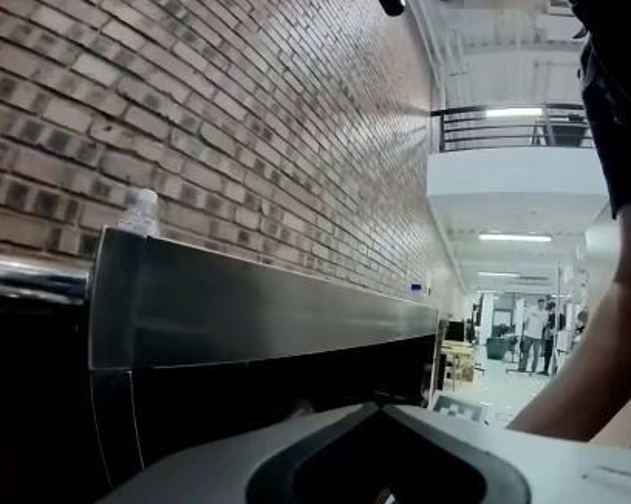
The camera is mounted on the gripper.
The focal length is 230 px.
Estimate the distance between the camera and the spot at pixel column 438, row 108. Measure in meters. Answer in a sentence.
It's roughly 3.01 metres from the lens.

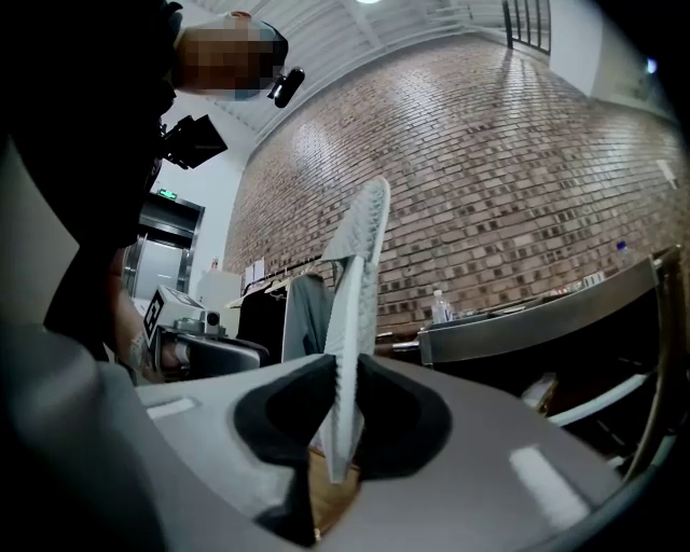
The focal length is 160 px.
Estimate the distance between the camera and the spot at pixel column 323, row 306. Measure in meters. Answer in a sentence.
It's roughly 0.90 metres from the lens.

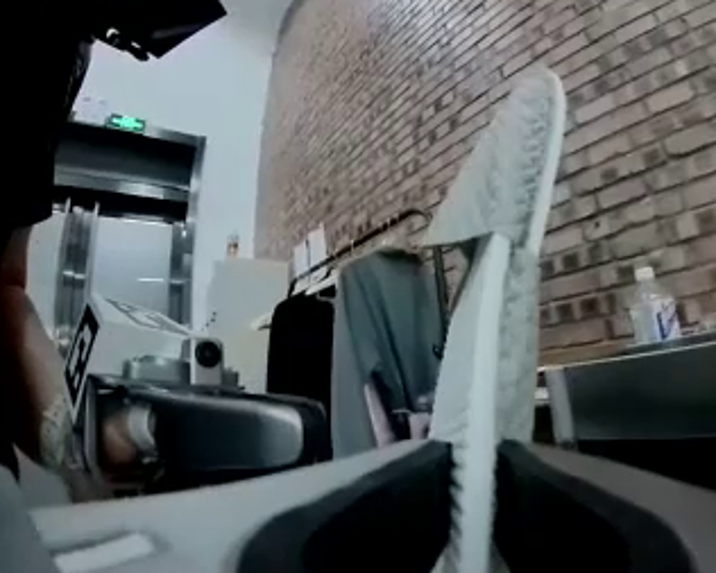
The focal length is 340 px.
Estimate the distance between the camera and the spot at pixel column 565, row 1. Measure in meters. Answer in a sentence.
It's roughly 0.71 metres from the lens.

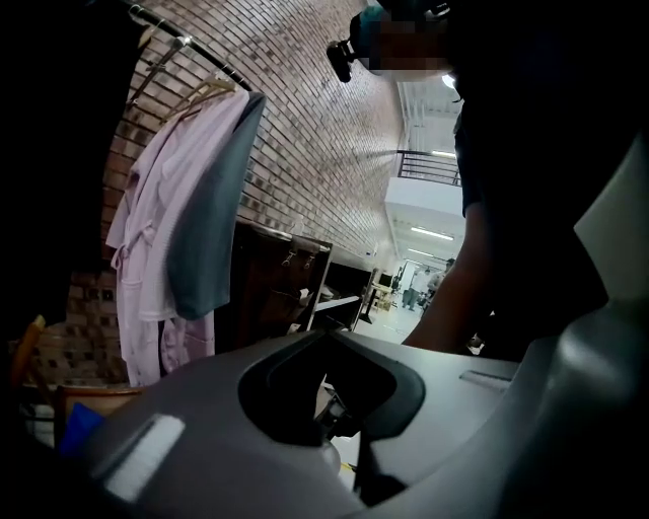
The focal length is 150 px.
Estimate the distance between the camera and the spot at pixel column 378, row 307. Measure in meters. Answer in a sentence.
It's roughly 4.22 metres from the lens.

